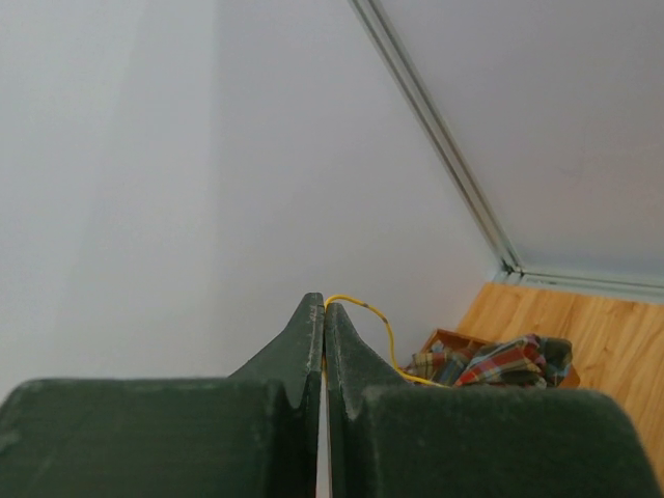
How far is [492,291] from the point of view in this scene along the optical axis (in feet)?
3.00

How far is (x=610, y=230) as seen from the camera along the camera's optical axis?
2.459 ft

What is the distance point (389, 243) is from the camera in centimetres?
78.4

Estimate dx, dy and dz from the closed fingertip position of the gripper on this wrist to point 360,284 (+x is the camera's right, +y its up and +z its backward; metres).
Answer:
(0.050, -0.040, -0.603)

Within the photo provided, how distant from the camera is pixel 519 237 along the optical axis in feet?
2.94

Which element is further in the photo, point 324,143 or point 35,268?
point 324,143

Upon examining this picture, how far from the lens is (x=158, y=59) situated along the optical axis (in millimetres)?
547

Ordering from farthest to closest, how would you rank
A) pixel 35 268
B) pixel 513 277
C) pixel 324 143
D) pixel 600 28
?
pixel 513 277
pixel 324 143
pixel 600 28
pixel 35 268

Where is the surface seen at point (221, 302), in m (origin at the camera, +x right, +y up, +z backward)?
(-0.152, -0.073, -0.614)

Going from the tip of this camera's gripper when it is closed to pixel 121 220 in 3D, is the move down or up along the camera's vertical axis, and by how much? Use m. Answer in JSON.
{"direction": "up", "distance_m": 0.054}

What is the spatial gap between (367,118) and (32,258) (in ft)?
1.69

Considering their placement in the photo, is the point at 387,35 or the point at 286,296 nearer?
the point at 286,296

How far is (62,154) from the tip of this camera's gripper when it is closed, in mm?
474

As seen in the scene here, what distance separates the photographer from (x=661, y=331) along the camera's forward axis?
0.66m

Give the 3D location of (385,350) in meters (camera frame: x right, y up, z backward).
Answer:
(0.094, -0.179, -0.790)

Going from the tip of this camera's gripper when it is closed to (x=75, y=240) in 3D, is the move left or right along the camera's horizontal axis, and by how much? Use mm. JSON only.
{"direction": "left", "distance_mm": 292}

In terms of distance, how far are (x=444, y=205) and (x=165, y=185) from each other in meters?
0.52

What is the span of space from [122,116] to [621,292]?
2.707 feet

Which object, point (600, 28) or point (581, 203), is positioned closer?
point (600, 28)

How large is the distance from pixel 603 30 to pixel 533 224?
0.38 metres

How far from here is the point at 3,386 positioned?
474 mm

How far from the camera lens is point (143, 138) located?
1.783ft

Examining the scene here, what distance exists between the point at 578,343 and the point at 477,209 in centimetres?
30.8

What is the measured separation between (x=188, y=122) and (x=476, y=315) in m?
0.64

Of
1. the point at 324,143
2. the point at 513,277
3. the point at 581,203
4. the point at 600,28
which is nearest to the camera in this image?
the point at 600,28

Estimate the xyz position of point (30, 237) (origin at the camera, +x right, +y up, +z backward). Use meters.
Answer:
(-0.329, 0.013, -0.481)

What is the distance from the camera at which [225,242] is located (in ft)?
2.01
